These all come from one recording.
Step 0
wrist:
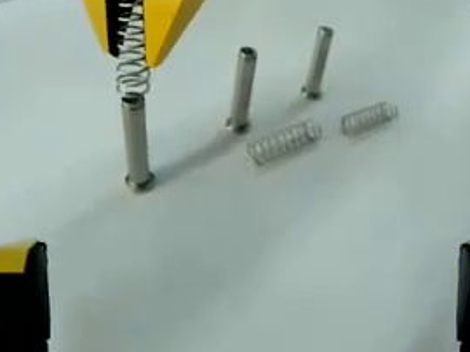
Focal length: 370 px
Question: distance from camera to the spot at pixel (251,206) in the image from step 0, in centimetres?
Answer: about 20.5 centimeters

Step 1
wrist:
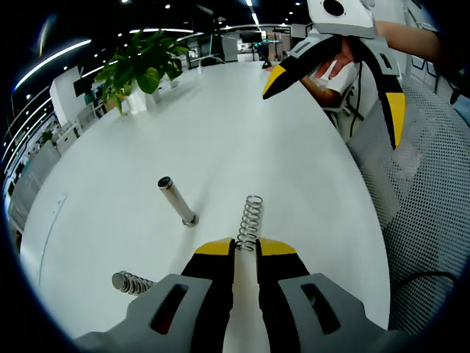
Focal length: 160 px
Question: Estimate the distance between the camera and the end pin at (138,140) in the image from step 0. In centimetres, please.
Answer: about 17.6 centimeters

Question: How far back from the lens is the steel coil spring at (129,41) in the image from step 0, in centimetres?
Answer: about 14.3 centimeters

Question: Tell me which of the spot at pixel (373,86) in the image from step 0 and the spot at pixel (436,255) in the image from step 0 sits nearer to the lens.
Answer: the spot at pixel (436,255) in the image from step 0

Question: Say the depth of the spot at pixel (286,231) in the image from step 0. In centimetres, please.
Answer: about 19.6 centimeters

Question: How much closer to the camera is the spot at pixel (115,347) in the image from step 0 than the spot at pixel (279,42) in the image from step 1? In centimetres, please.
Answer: 375.1 centimeters

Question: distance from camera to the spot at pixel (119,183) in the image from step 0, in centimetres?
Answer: about 20.5 centimeters

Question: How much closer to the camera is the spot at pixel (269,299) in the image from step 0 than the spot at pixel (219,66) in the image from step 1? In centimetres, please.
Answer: 98.6 centimeters

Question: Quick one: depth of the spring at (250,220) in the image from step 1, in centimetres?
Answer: about 14.0 centimeters

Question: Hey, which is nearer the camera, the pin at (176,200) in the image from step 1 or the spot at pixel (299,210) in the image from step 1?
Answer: the pin at (176,200) in the image from step 1

